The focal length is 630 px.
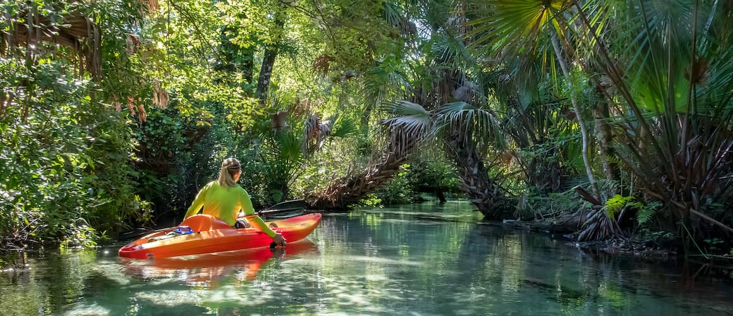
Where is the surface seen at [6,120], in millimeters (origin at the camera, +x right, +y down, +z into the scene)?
(-2554, -267, 4465)

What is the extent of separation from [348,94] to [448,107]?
2364 millimetres

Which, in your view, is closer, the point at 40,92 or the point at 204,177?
the point at 40,92

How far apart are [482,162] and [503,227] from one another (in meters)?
1.89

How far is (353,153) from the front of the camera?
19812 mm

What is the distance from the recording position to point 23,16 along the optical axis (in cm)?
489

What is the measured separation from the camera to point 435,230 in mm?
12031

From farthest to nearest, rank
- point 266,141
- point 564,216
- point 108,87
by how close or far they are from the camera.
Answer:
1. point 266,141
2. point 564,216
3. point 108,87

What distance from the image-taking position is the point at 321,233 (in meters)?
11.0

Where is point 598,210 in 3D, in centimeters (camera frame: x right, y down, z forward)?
(354, 81, 962)

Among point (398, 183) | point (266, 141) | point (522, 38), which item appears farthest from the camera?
point (398, 183)

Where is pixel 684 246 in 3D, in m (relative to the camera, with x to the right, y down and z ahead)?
(4.10, 1.14, 8.10)

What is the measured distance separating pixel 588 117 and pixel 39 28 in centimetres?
863

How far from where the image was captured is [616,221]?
366 inches

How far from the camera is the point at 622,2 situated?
6.88 metres

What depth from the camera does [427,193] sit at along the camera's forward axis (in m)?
29.8

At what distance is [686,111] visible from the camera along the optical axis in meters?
7.46

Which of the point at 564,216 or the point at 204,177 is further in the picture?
the point at 204,177

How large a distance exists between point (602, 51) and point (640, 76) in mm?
542

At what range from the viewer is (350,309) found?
4832 mm

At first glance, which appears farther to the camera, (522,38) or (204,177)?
(204,177)

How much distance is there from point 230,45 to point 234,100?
375 inches

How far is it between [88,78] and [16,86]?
1.58 metres
